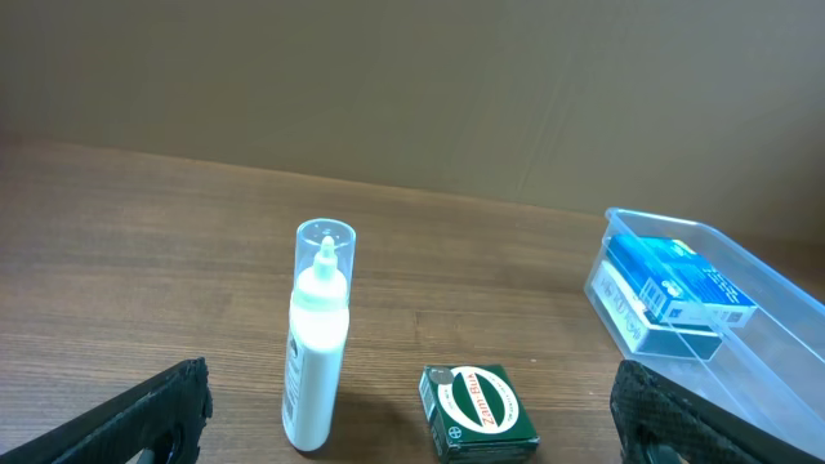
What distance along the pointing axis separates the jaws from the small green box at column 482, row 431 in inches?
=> 4.3 inches
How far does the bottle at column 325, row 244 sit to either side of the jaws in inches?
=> left by 1.6 inches
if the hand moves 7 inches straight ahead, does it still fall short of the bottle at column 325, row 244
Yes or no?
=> no
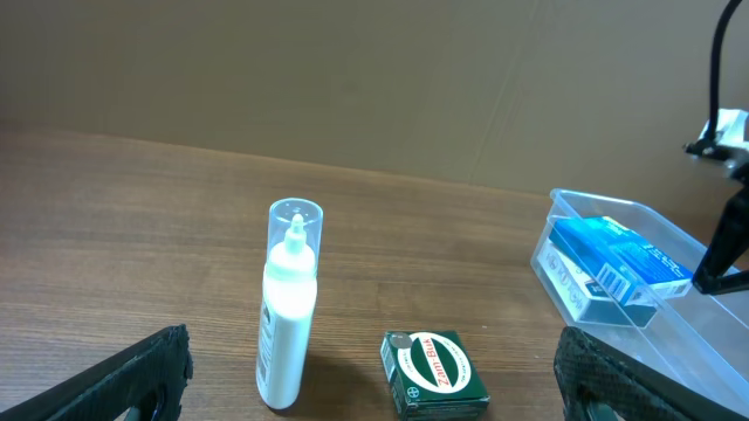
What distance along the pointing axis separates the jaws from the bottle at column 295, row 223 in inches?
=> 3.9 inches
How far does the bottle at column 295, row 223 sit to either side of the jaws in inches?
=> left by 1.6 inches
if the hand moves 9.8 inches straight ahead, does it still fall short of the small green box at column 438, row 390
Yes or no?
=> no
